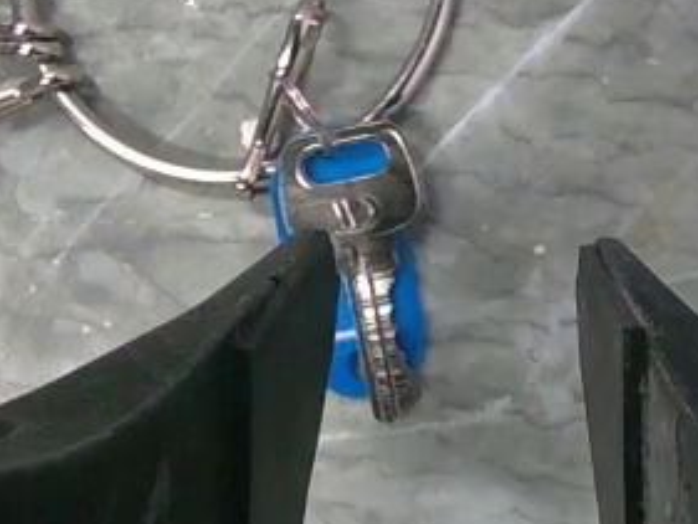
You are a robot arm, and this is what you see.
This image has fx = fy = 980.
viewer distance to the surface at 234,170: 0.182m
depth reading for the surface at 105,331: 0.191m
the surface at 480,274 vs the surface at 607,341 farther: the surface at 480,274
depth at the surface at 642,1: 0.166m
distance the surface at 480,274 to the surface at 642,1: 0.057m
